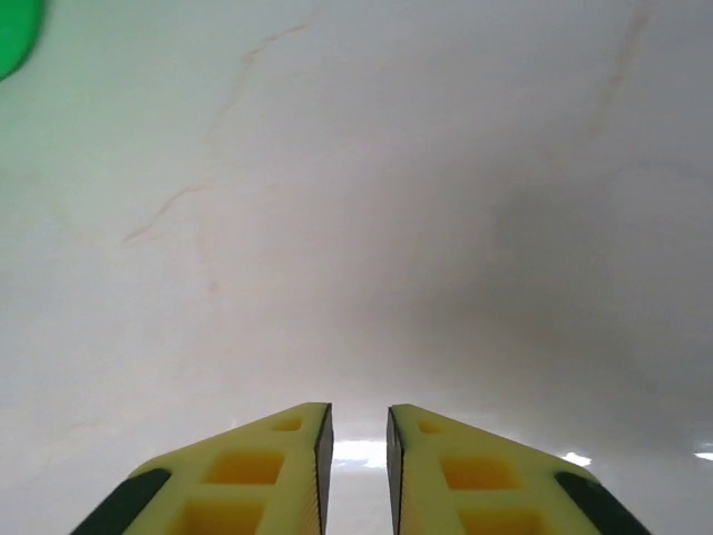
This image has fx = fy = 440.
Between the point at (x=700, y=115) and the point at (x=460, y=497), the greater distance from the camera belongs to the point at (x=700, y=115).
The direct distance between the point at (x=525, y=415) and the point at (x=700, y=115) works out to 8.1 cm.
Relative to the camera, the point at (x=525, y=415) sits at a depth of 11.5 cm.
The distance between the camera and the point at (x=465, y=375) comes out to 12.0 cm.
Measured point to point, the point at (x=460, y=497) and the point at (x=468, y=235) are 7.2 cm apart.
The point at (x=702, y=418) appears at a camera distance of 10.0 cm.
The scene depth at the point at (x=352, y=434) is 13.5 cm.
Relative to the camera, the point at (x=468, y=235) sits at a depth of 11.6 cm.
